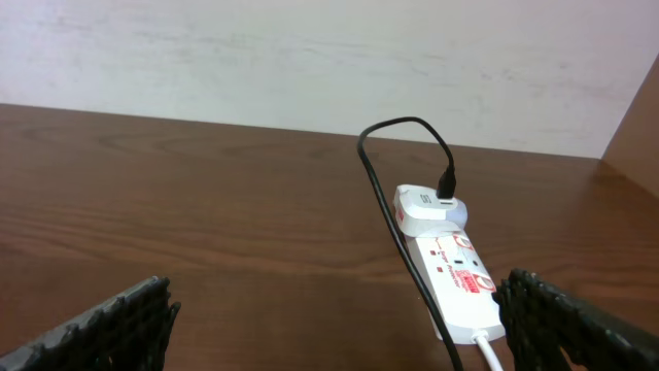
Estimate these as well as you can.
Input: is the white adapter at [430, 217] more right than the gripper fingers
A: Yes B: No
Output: A
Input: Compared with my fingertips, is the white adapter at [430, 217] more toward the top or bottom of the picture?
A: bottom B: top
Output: B
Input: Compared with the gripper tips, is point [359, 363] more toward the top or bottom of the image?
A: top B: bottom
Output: B
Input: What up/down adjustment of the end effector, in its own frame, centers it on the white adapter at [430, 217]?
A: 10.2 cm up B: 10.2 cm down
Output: B
